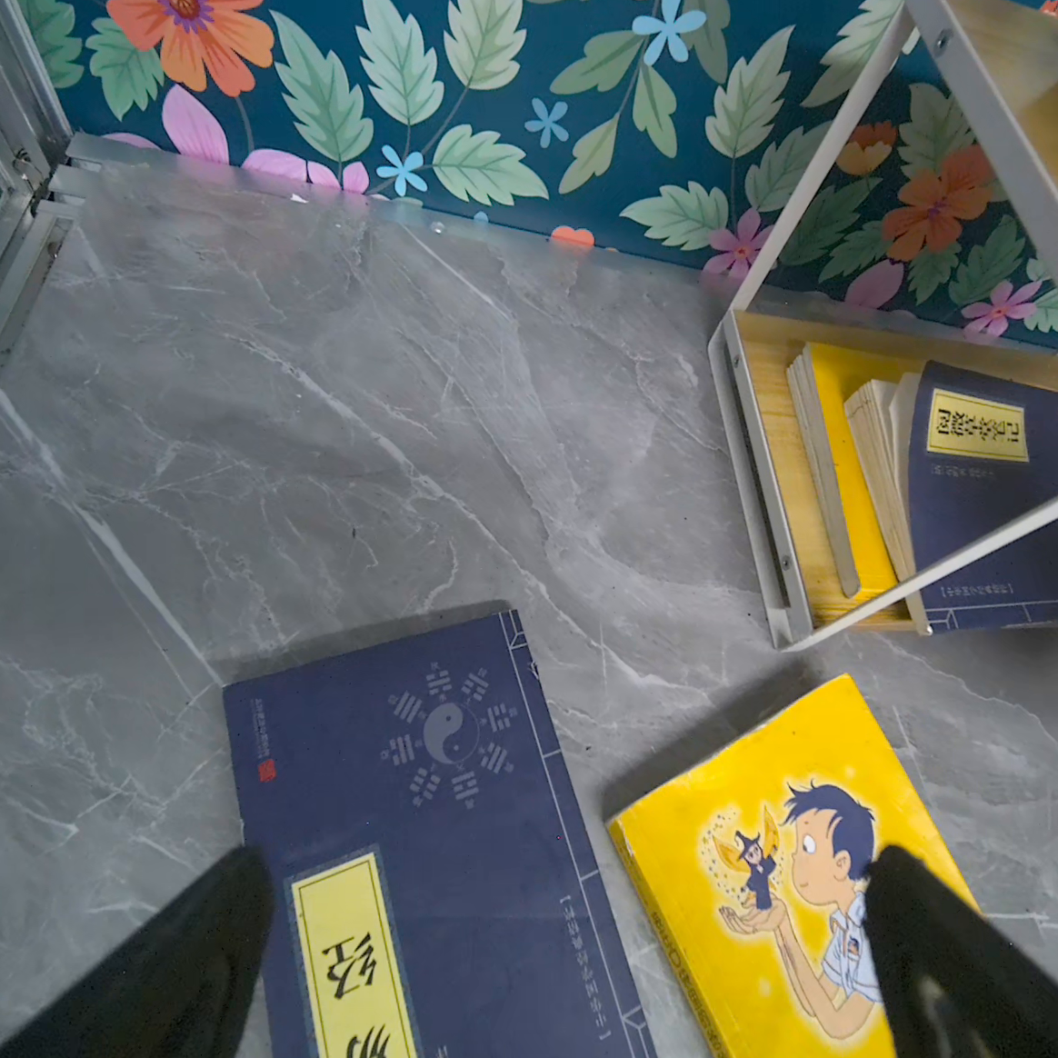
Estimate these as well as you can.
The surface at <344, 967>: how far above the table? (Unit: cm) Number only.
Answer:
1.8
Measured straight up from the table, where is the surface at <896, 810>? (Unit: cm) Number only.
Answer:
1.9
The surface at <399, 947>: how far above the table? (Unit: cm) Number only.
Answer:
1.6
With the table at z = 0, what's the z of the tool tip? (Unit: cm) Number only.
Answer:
18.8
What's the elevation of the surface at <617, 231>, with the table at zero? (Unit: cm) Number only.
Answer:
0.0
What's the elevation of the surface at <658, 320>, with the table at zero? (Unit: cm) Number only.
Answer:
0.0
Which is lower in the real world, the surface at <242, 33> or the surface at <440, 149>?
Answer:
surface at <440, 149>
